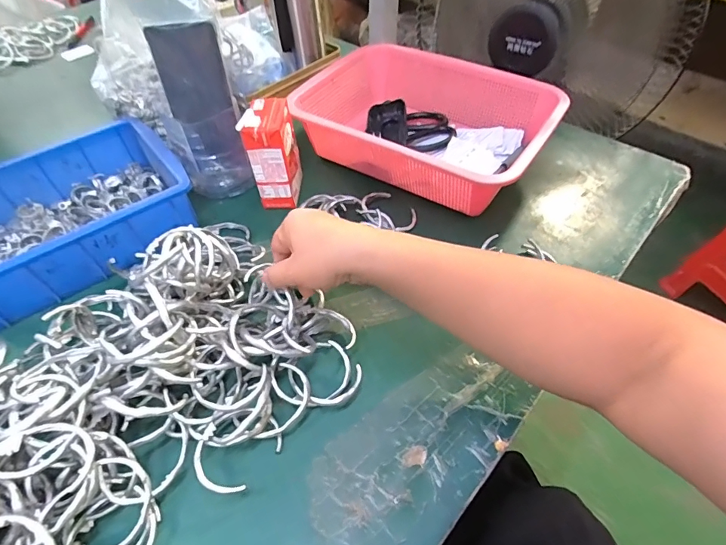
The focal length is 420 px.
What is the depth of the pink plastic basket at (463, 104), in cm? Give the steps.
Opposite edges: (315, 75), (533, 161)
Physical span ≈ 29.9 cm
Span in the image = √((533 - 315)² + (161 - 75)²) = 234 px
Distance from the camera = focal length · physical span / span in the image = 420 · 29.9 / 234 = 53.7 cm
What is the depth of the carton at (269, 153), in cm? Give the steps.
Opposite edges: (256, 99), (292, 208)
Physical span ≈ 13.5 cm
Span in the image = √((292 - 256)² + (208 - 99)²) = 115 px
Distance from the camera = focal length · physical span / span in the image = 420 · 13.5 / 115 = 49.3 cm
